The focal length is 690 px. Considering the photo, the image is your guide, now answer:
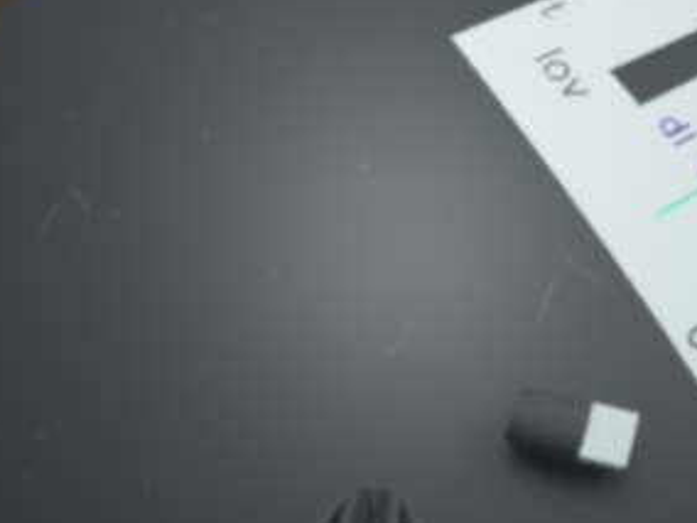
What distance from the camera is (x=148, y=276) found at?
208 millimetres

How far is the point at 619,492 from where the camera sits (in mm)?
158

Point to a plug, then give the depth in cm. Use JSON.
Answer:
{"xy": [570, 428], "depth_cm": 15.3}

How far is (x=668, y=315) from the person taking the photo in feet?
0.575

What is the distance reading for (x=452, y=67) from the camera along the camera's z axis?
8.84 inches

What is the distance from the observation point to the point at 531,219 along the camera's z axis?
195 mm

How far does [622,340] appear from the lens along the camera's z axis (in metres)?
0.175

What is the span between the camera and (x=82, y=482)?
18.2cm

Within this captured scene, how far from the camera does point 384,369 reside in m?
0.184
